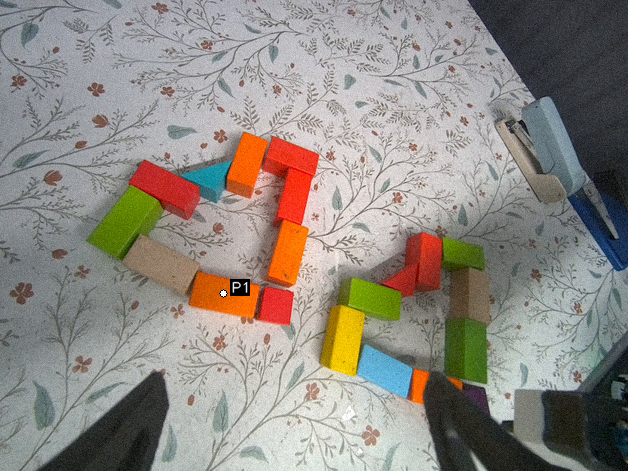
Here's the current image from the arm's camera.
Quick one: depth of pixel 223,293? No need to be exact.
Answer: 10 in
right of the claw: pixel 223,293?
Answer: no
